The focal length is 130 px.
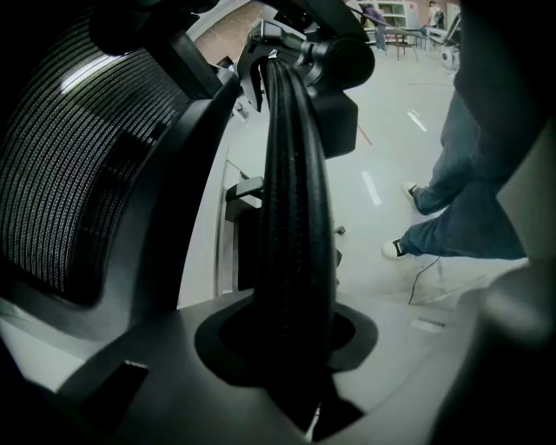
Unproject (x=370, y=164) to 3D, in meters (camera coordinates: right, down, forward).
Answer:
(0.810, -0.505, 0.990)

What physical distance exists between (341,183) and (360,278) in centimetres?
79.1

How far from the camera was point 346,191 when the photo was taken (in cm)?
104.2

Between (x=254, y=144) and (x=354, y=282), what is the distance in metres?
2.20

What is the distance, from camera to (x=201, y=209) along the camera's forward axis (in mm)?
702

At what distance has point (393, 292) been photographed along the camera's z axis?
0.67m

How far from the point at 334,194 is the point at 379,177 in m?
0.42

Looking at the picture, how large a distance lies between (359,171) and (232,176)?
1051 mm

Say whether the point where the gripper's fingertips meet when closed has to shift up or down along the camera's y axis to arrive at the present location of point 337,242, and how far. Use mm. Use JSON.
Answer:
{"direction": "down", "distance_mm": 119}

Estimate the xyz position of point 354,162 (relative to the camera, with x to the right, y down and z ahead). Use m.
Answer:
(0.696, -0.549, 1.070)

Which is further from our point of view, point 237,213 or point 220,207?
point 237,213

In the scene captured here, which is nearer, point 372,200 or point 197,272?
point 197,272

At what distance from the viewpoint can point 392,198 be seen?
0.84 meters

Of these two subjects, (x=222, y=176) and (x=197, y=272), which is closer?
(x=197, y=272)

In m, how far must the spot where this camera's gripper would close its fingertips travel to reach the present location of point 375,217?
1.06

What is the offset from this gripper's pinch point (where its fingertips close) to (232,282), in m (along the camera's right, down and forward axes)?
(-0.394, 0.442, 0.860)

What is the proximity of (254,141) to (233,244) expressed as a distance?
1759 millimetres

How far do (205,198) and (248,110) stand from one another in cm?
325.7

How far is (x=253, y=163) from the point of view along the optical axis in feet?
5.77

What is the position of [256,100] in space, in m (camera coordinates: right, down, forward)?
(-0.039, -0.198, 0.169)

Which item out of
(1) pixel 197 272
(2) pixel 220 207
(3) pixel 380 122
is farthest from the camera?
(3) pixel 380 122

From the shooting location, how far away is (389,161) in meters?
0.91

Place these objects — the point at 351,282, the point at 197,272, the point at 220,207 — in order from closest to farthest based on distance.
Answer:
the point at 197,272, the point at 220,207, the point at 351,282

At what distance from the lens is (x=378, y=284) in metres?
0.74

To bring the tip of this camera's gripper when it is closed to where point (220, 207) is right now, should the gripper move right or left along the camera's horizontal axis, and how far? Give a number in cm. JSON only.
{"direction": "left", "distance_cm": 33.4}

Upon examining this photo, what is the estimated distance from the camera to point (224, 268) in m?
0.95

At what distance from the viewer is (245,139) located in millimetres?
2133
